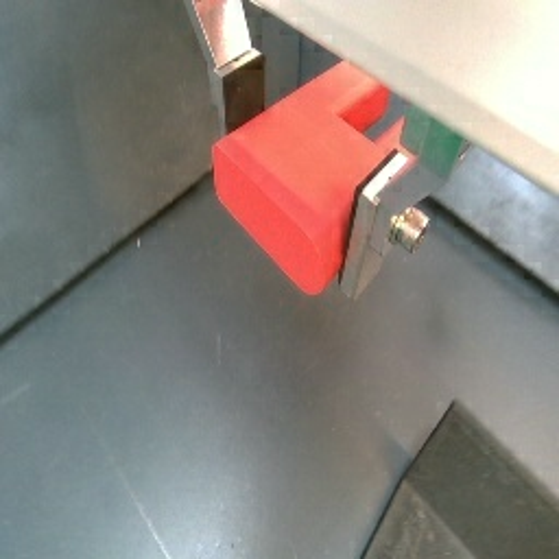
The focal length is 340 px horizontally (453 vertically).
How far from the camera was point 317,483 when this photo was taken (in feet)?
0.59

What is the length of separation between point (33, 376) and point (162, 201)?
11.7 cm

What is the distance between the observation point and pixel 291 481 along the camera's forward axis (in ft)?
0.59

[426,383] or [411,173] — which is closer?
[411,173]

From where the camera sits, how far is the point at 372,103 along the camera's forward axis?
0.619 ft

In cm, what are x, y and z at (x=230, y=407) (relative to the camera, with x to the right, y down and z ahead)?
(-2.5, 5.4, 19.7)

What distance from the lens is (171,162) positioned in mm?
253

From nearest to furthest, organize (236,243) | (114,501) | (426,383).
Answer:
(114,501) → (426,383) → (236,243)

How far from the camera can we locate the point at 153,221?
0.839 feet

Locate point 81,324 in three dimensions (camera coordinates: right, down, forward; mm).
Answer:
(-122, 20, 217)

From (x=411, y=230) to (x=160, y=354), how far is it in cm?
15.8

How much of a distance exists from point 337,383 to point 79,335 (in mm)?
162

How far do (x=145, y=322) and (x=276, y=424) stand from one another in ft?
0.32

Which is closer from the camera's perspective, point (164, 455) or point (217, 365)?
point (164, 455)

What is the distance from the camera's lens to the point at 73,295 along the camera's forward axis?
0.23 metres

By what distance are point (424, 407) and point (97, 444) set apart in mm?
187

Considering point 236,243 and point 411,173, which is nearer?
point 411,173

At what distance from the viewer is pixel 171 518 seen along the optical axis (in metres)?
0.17

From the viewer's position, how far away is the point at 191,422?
0.631ft

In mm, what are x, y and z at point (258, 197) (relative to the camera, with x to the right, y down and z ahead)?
(-6, -26, 140)

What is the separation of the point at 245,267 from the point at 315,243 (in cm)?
12.0

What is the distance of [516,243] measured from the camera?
0.24 m

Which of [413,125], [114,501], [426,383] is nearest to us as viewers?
[413,125]
